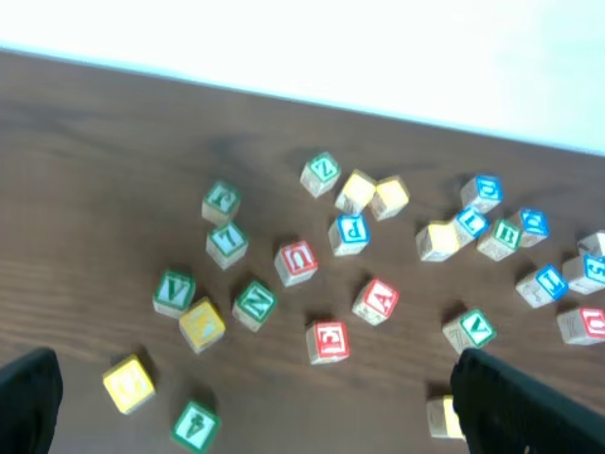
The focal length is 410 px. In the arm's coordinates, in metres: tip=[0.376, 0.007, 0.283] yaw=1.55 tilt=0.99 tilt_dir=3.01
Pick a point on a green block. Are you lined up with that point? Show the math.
Green block: at (257, 302)
Where the gripper would land if lowered vertically: (194, 434)
Gap right in the image ≈ 0.048 m
Gap up in the image ≈ 0.109 m
Image right, in the arm's axes = (cos(yaw), sin(yaw)) = (cos(1.55), sin(1.55)) = (0.021, 1.000)
Image up, in the arm's axes = (-sin(yaw), cos(yaw)) = (-1.000, 0.021)
Move = gap right × image right + gap up × image up = 0.048 × (0.021, 1.000) + 0.109 × (-1.000, 0.021) = (-0.108, 0.050) m
Target = tip + move = (0.376, 0.007) + (-0.108, 0.050) = (0.268, 0.057) m
Length of the move = √((-0.108)² + 0.050²) = 0.119 m
Lined up (within 0.02 m)? 0.119 ≥ 0.02, so no
